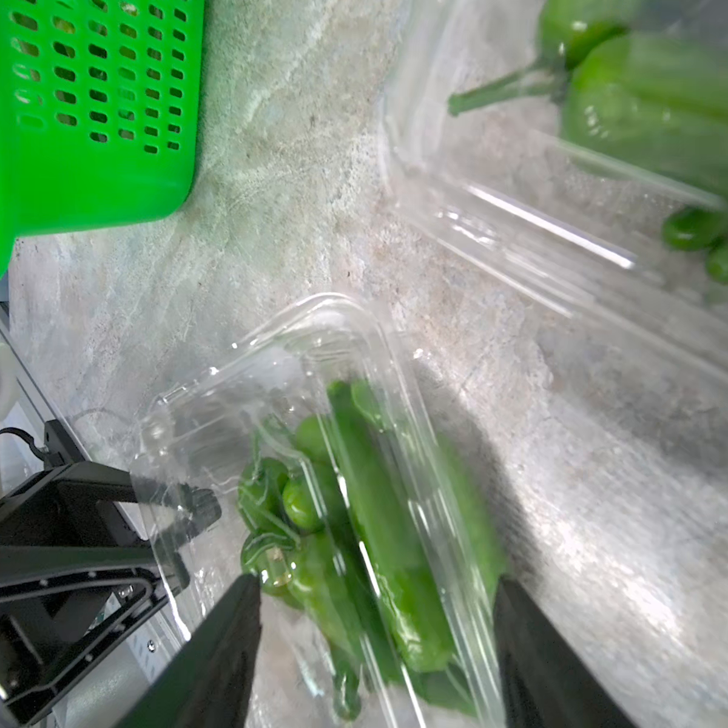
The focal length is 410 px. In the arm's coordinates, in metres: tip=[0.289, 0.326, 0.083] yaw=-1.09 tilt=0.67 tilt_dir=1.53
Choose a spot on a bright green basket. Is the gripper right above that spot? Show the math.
Bright green basket: pixel (30, 104)
Spot straight below the gripper: (492, 484)
Gap right in the picture ≈ -0.145 m
Gap up in the picture ≈ 0.128 m
Picture right, in the arm's axes = (cos(yaw), sin(yaw)) = (cos(-1.09), sin(-1.09)) = (0.462, -0.887)
Picture up, in the arm's axes = (-sin(yaw), cos(yaw)) = (0.887, 0.462)
Move = gap right × picture right + gap up × picture up = -0.145 × (0.462, -0.887) + 0.128 × (0.887, 0.462) = (0.047, 0.188) m
New position = tip + move = (0.289, 0.326) + (0.047, 0.188) = (0.336, 0.514) m
Distance to move = √(0.047² + 0.188²) = 0.194 m
Lined up (within 0.02 m)? 0.194 ≥ 0.02, so no
